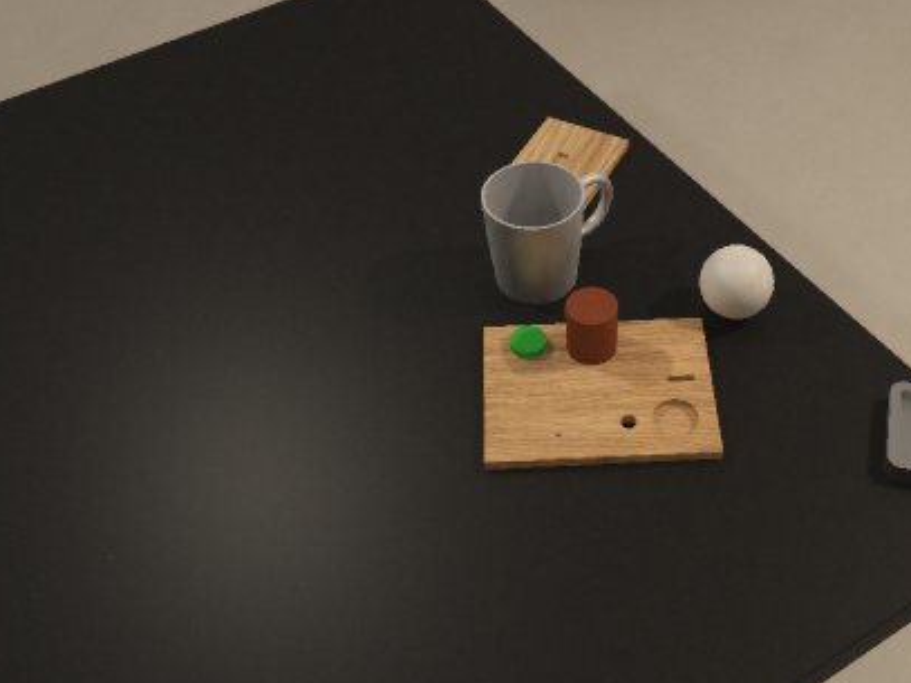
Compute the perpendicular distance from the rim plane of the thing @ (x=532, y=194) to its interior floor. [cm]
approx. 9.2 cm
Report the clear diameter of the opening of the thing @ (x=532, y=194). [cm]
approx. 8.2 cm
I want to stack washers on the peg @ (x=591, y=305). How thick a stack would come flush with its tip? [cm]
approx. 4.9 cm
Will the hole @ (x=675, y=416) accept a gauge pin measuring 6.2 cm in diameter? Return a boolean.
false
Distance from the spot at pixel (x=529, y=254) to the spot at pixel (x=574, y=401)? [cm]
approx. 13.1 cm
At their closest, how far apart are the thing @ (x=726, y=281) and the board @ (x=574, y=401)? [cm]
approx. 1.1 cm
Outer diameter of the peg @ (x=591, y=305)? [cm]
approx. 4.2 cm
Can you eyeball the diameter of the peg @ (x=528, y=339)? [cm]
approx. 3.1 cm
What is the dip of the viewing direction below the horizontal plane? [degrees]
approx. 47°
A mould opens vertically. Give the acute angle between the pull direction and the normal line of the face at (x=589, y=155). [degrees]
approx. 0°
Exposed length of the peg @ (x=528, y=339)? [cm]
approx. 0.8 cm
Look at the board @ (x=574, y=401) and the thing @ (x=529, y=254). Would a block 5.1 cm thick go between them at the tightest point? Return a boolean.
false
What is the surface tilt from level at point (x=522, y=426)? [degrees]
approx. 0°
